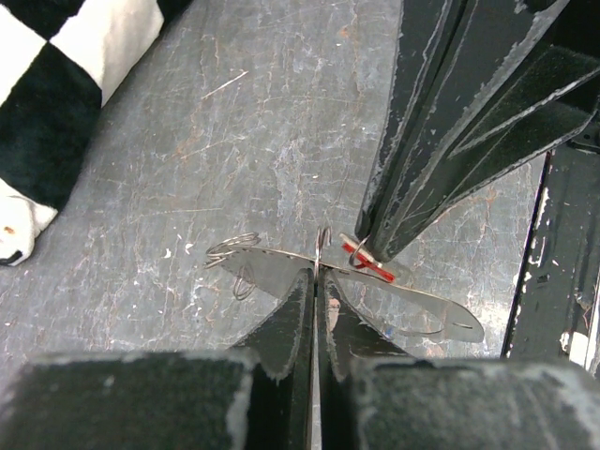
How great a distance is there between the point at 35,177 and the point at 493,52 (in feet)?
1.647

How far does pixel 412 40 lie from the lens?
0.095 meters

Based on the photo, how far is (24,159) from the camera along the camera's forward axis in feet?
1.455

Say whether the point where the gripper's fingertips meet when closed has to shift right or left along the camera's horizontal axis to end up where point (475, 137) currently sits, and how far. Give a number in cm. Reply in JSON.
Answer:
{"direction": "right", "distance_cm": 4.1}

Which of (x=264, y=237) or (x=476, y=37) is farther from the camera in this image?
(x=264, y=237)

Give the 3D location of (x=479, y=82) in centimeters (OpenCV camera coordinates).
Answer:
(3.9, -3.1, 8.6)

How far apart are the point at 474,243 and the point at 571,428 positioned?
0.386 meters

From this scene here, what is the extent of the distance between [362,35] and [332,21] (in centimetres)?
4.9

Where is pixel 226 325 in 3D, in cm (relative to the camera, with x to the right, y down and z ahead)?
(-7.3, 10.1, 40.9)

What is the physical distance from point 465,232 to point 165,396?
0.398m

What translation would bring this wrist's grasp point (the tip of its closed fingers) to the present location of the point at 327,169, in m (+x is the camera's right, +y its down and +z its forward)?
(0.025, -0.081, 0.301)

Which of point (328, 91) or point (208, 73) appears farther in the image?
point (208, 73)

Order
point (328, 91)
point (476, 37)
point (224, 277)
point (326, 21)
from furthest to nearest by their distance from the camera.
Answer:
point (326, 21) > point (328, 91) > point (224, 277) > point (476, 37)

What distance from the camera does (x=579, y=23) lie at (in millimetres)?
97

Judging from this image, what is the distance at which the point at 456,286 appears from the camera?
37.4cm

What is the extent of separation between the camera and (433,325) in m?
0.366

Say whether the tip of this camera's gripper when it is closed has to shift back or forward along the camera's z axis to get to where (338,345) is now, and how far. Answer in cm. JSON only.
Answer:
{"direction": "back", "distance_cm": 6.8}

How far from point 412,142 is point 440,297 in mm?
303

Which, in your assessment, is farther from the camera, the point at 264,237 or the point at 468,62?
the point at 264,237

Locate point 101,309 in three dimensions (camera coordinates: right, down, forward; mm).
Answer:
(-214, 92, 447)

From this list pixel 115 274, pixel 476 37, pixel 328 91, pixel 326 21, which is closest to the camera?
pixel 476 37

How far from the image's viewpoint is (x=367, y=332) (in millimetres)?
89

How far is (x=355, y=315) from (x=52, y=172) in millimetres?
479

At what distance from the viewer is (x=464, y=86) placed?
0.291 feet

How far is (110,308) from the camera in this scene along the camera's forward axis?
0.445 meters

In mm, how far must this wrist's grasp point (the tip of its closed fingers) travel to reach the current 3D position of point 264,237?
290

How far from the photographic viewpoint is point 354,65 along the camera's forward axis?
1.625 ft
